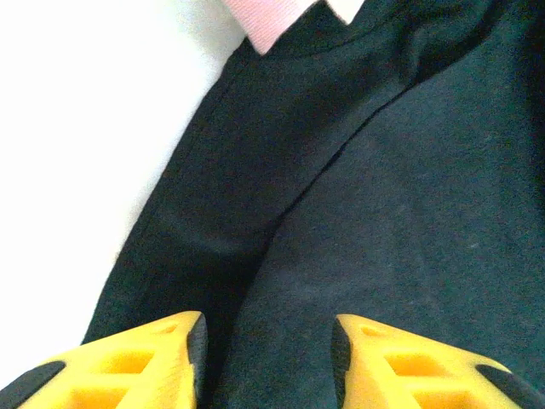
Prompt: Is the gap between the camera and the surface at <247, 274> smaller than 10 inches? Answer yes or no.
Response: Yes

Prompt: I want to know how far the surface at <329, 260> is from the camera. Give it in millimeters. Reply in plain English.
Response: The surface at <329, 260> appears at a camera distance of 123 millimeters.

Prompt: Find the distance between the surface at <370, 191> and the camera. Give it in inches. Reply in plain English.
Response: Relative to the camera, the surface at <370, 191> sits at a depth of 4.9 inches.

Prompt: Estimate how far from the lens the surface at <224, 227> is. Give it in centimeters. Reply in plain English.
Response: Relative to the camera, the surface at <224, 227> sits at a depth of 11.3 centimeters.

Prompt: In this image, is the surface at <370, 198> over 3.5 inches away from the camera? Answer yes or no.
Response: Yes

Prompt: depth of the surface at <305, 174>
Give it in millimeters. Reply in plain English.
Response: The depth of the surface at <305, 174> is 116 millimeters.

